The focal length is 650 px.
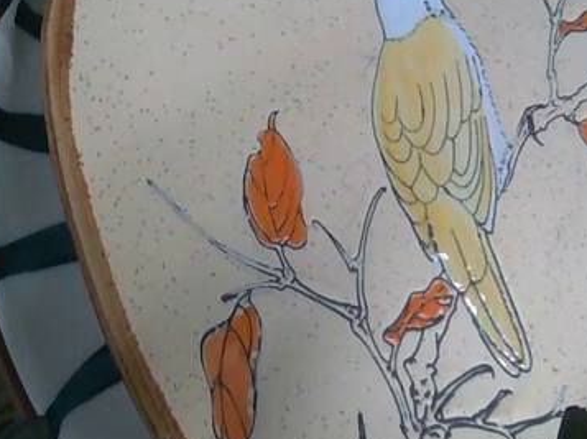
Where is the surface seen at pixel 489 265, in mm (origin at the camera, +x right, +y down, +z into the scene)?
(48, 11, 156)

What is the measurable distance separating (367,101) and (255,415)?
7.4 centimetres

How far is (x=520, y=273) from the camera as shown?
0.16 m

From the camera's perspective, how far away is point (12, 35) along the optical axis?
121 mm

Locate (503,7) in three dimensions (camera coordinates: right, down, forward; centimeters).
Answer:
(5.6, -5.6, 16.9)

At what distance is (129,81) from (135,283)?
38 mm

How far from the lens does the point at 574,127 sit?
0.569 ft

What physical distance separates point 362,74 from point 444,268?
0.161 feet

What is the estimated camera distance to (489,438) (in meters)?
0.15

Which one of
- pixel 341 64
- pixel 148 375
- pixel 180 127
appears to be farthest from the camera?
pixel 341 64

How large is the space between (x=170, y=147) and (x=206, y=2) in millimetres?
32

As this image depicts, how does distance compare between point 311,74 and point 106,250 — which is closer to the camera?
point 106,250

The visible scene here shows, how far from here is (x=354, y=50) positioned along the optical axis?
0.489ft

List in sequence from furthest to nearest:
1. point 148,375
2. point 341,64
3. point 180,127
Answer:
point 341,64 → point 180,127 → point 148,375

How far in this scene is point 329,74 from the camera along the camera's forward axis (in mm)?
146

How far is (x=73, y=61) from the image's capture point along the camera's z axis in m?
0.11

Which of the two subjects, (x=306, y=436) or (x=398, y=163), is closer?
(x=306, y=436)

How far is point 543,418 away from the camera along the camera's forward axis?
0.15 metres

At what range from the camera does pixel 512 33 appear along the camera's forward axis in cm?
16.9

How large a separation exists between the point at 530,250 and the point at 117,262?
10.5 centimetres

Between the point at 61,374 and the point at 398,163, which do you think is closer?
the point at 61,374

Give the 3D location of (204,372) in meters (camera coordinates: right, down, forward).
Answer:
(-0.016, 0.027, 0.116)

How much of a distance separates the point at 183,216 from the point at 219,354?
0.03 meters
